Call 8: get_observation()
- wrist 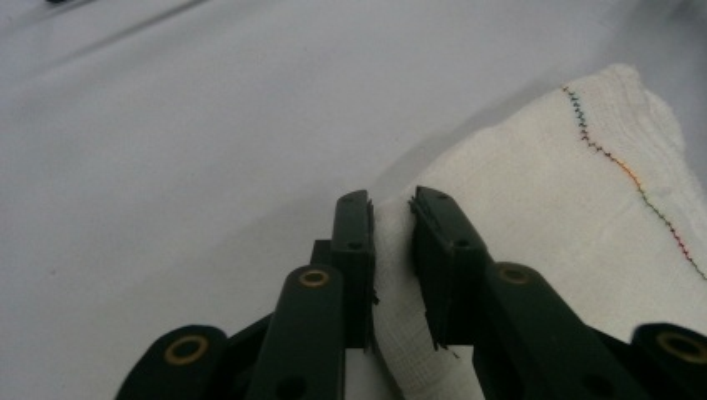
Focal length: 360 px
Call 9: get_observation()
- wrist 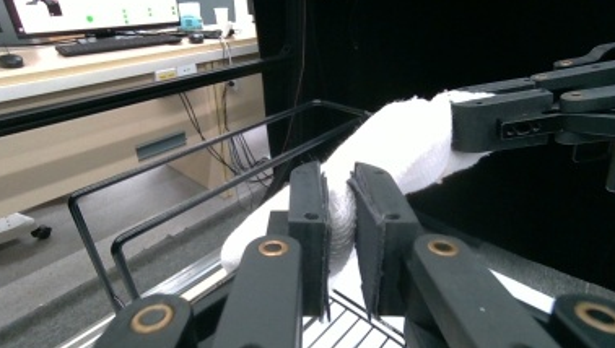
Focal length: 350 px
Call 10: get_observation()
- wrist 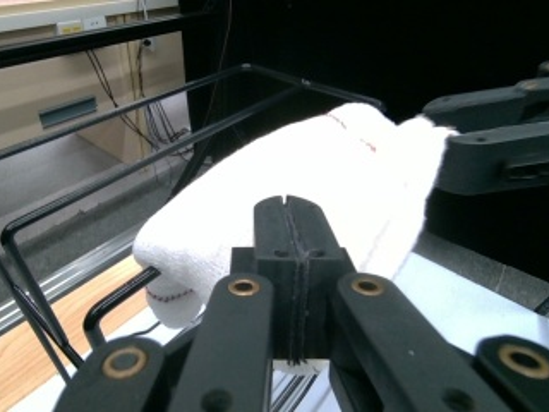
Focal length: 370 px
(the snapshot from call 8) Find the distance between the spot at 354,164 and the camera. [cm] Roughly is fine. 13
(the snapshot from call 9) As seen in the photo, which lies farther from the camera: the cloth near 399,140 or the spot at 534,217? spot at 534,217
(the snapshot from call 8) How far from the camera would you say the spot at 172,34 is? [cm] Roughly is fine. 13
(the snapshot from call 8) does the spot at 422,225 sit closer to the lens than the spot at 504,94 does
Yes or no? yes
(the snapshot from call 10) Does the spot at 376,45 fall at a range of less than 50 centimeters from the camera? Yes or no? no
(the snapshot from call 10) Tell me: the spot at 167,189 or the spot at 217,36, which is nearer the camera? spot at 217,36
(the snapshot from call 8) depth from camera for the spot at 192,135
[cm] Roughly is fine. 12
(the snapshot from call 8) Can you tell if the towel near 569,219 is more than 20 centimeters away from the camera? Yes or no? no
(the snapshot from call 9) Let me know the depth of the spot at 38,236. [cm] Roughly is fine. 146
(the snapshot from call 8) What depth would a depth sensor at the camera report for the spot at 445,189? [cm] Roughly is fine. 10
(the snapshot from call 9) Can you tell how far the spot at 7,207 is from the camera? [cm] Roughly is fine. 109
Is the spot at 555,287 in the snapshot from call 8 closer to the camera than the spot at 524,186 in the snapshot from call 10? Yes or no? yes
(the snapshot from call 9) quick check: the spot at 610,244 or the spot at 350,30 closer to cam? spot at 610,244
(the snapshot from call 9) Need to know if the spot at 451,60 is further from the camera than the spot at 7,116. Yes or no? yes
